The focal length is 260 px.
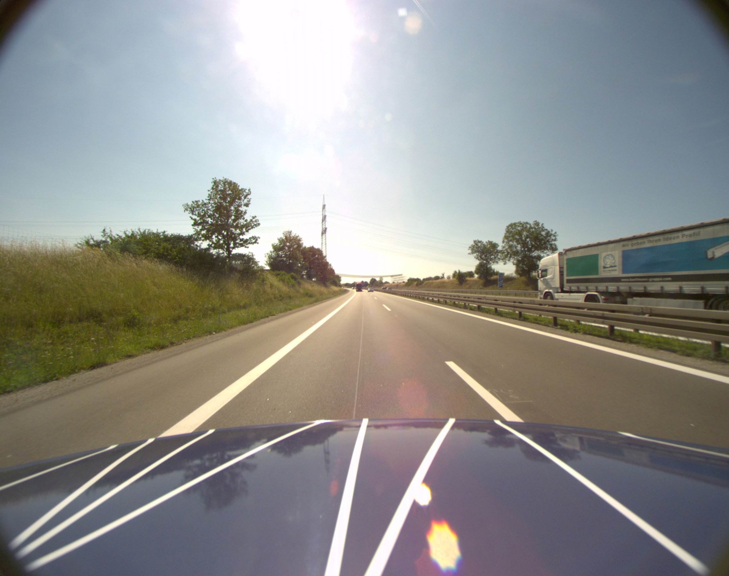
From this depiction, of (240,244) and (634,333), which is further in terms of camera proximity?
(240,244)

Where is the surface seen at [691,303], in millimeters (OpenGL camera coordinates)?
(13598, -518, -10694)

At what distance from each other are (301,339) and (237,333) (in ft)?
12.8

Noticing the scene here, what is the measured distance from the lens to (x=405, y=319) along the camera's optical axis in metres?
12.7

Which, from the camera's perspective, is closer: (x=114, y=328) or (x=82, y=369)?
(x=82, y=369)

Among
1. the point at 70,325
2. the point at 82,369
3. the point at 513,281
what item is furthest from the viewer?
the point at 513,281

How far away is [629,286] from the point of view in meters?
13.2

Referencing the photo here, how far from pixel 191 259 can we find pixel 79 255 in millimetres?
6596

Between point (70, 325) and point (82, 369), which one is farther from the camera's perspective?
point (70, 325)

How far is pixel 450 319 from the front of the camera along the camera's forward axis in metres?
12.0

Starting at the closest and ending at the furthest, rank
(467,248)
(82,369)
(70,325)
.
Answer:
(82,369) → (70,325) → (467,248)

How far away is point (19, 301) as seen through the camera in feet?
24.0

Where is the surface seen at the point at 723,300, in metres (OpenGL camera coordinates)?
(13.83, -0.37, -9.89)

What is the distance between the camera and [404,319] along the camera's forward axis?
12774 mm

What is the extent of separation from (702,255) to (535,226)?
30386 mm

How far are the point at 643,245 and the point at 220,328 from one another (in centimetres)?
2012

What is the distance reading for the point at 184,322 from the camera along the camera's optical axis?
11739mm

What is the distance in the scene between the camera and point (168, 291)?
12.9 metres

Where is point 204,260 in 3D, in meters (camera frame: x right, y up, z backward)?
(-12.23, 2.31, -19.42)

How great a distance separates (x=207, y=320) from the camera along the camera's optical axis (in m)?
12.8

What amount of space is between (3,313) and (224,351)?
17.8 feet

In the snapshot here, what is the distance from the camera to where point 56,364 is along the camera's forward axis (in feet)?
20.3

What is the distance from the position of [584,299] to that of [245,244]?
1130 inches
